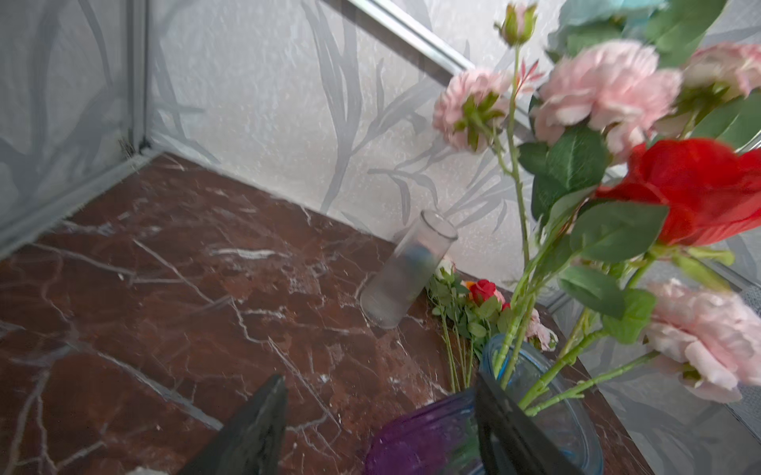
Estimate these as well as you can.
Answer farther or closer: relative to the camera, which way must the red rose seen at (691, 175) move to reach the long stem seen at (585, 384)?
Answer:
farther
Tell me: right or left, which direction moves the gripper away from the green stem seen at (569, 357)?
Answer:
left
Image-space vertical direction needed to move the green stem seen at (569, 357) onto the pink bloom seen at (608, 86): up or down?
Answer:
up
